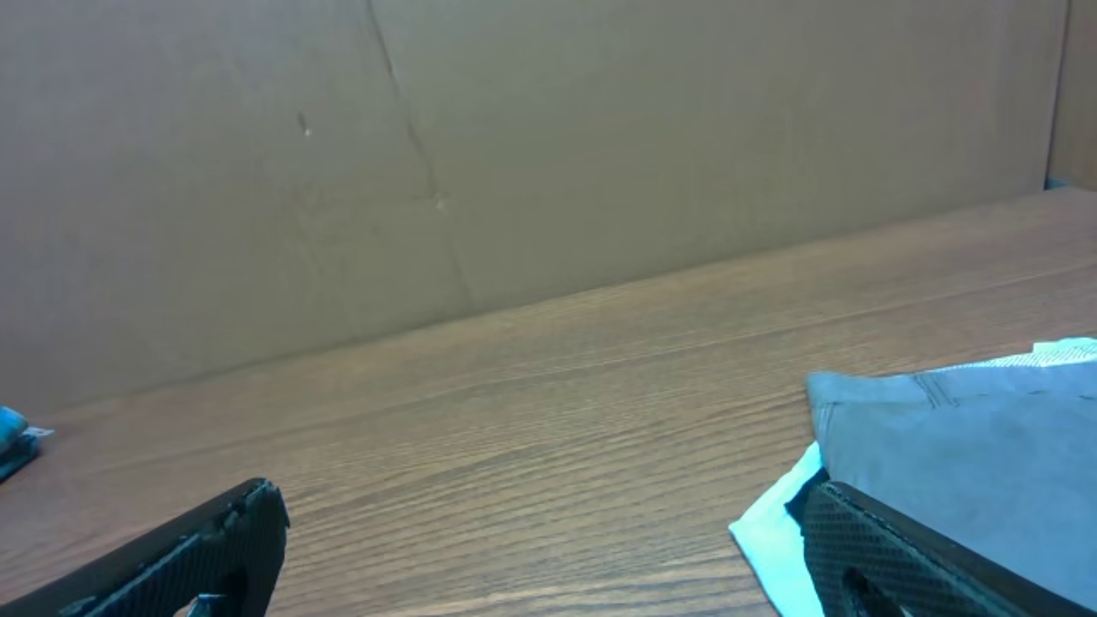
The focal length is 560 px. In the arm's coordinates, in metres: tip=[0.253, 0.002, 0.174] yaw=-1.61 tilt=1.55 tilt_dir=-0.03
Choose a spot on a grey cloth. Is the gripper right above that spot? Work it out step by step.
Grey cloth: at (962, 443)
Spot straight below the gripper: below the picture
Error right in the picture ~ 0.199 m
Error up in the picture ~ 0.179 m
Picture right, in the arm's axes = (cos(yaw), sin(yaw)) = (cos(-1.61), sin(-1.61)) = (-0.039, -0.999)
Picture up, in the arm's axes = (-sin(yaw), cos(yaw)) = (0.999, -0.039)
Move = error right * picture right + error up * picture up = 0.199 * (-0.039, -0.999) + 0.179 * (0.999, -0.039) = (0.171, -0.206) m
New position = tip + move = (0.253, 0.002) + (0.171, -0.206) = (0.424, -0.204) m
Distance to move = sqrt(0.171**2 + (-0.206)**2) = 0.268 m
Lined up (within 0.02 m)? 0.268 >= 0.02, so no
